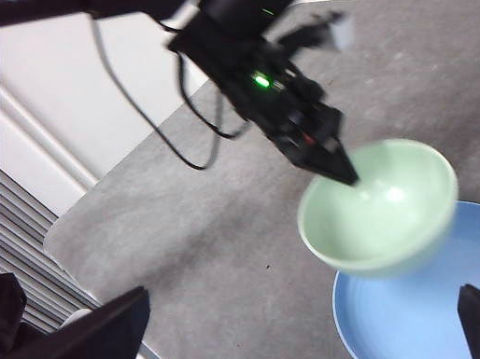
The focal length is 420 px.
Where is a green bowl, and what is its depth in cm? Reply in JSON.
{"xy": [377, 227], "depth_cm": 40.0}
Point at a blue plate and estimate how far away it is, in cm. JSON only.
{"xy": [399, 324], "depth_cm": 39.3}
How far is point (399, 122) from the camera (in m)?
0.59
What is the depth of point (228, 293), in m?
0.51
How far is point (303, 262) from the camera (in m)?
0.49
